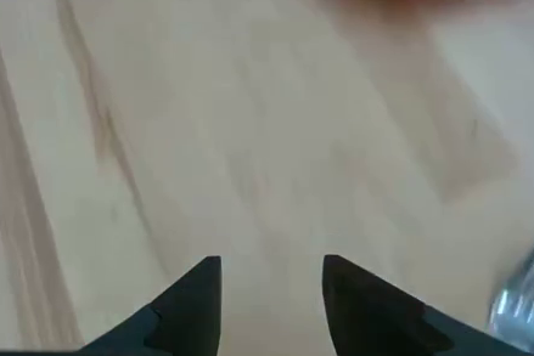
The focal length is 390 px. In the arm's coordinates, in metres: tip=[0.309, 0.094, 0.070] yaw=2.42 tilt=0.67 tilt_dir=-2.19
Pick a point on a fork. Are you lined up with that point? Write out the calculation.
Fork: at (532, 299)
Where the gripper would land, going straight down: (268, 294)
Offset right in the picture ~ 0.120 m
Offset up in the picture ~ -0.003 m
Picture right, in the arm's axes = (cos(yaw), sin(yaw)) = (cos(2.42), sin(2.42)) = (-0.751, 0.661)
Picture up, in the arm's axes = (-sin(yaw), cos(yaw)) = (-0.661, -0.751)
Move = offset right * picture right + offset up * picture up = 0.120 * (-0.751, 0.661) + (-0.003) * (-0.661, -0.751) = (-0.088, 0.082) m
New position = tip + move = (0.309, 0.094) + (-0.088, 0.082) = (0.221, 0.176) m
Length of the move = sqrt((-0.088)**2 + 0.082**2) = 0.120 m
Lined up (within 0.02 m)? 0.120 >= 0.02, so no
